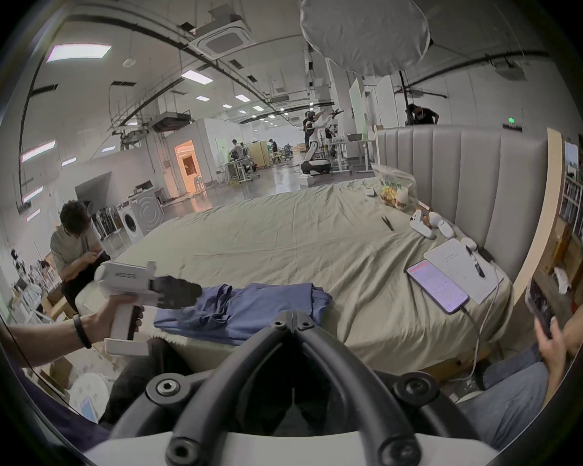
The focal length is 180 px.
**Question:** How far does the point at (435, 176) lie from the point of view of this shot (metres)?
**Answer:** 0.541 metres

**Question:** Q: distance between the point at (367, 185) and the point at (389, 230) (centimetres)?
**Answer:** 59.3 centimetres

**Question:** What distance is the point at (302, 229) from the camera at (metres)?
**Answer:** 0.704 metres

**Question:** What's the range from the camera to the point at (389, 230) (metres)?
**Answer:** 0.564 metres

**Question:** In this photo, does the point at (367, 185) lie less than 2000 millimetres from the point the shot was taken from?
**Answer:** yes

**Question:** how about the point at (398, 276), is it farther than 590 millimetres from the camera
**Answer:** no

